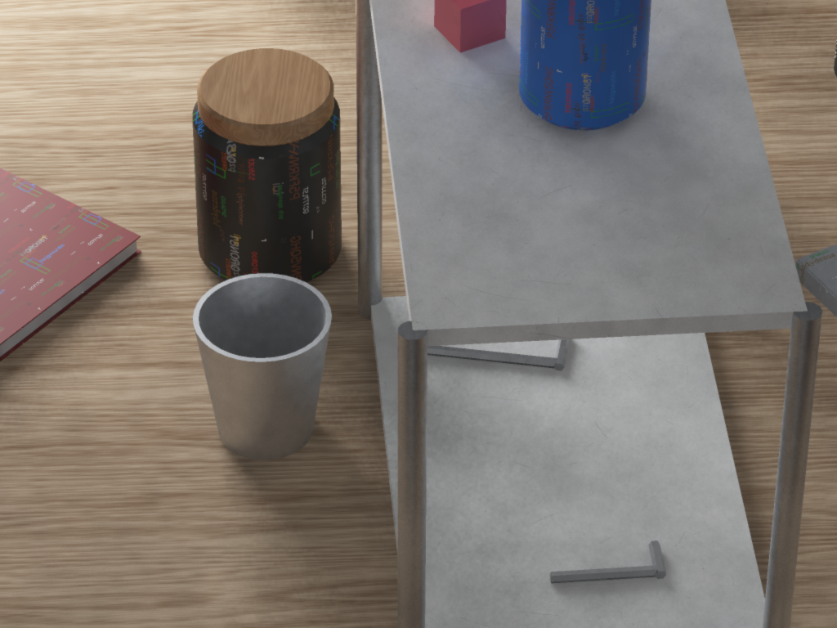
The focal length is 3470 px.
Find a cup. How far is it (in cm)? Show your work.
Pixel: (263, 361)
Edge pixels: (239, 455), (269, 274)
Span in the image = sqrt((269 - 239)^2 + (455 - 274)^2) = 183 px
Actual span: about 9.9 cm
Distance = focal length * actual span / span in the image = 3470 * 9.9 / 183 = 187.7 cm
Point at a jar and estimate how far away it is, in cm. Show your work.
Pixel: (267, 166)
Edge pixels: (265, 48), (268, 273)
Span in the image = sqrt((268 - 265)^2 + (273 - 48)^2) = 225 px
Actual span: about 12.7 cm
Distance = focal length * actual span / span in the image = 3470 * 12.7 / 225 = 195.9 cm
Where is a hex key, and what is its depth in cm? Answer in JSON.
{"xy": [616, 571], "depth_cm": 178.9}
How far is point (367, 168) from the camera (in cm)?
190.1
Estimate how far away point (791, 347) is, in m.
1.629
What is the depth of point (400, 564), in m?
1.696
